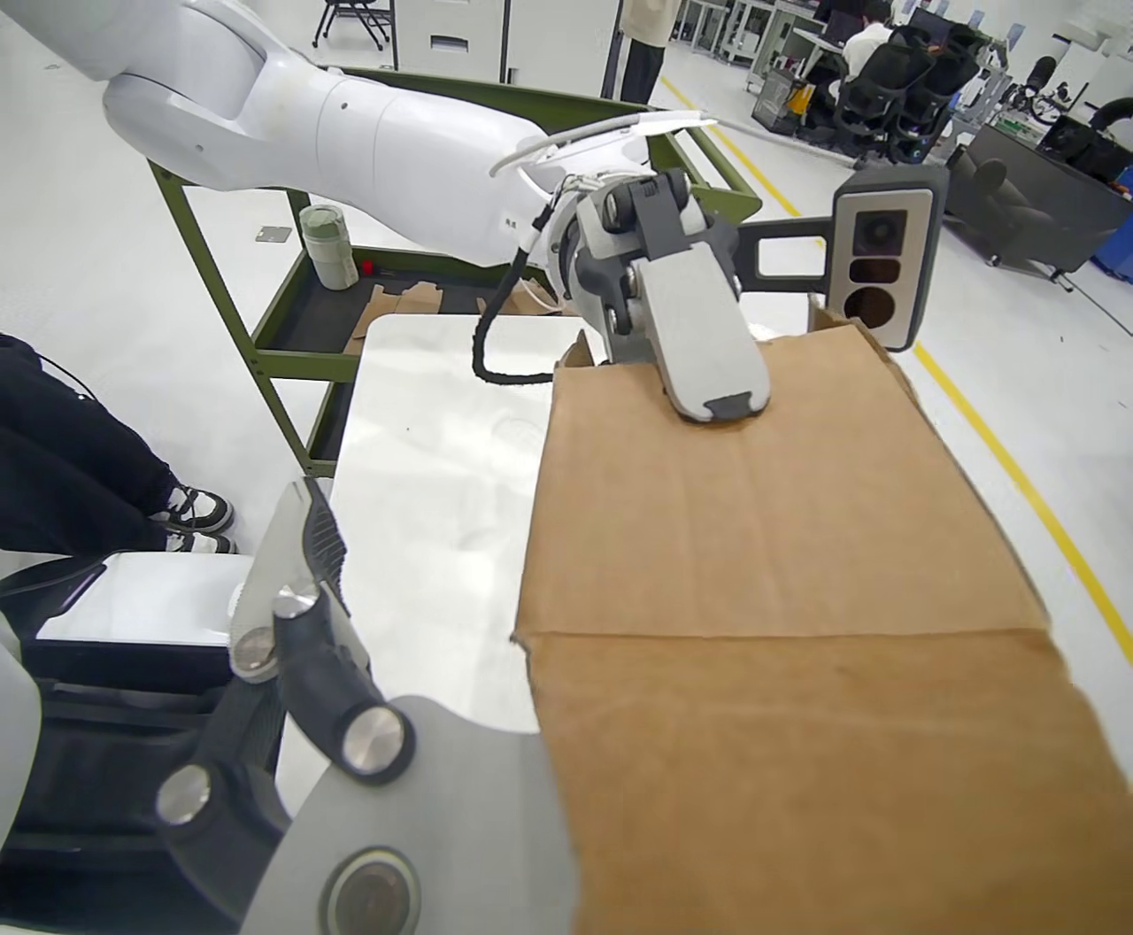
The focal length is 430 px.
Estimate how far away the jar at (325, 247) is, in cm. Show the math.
Physical span ≈ 7.9 cm
Opposite edges: (307, 253), (349, 241)
Span in pixels = √((349 - 307)² + (253 - 241)²) = 44 px
Distance from the camera = focal length · physical span / span in pixels = 430 · 7.9 / 44 = 77.2 cm
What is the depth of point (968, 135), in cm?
325.9
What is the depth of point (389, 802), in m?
0.05
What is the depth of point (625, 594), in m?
0.08
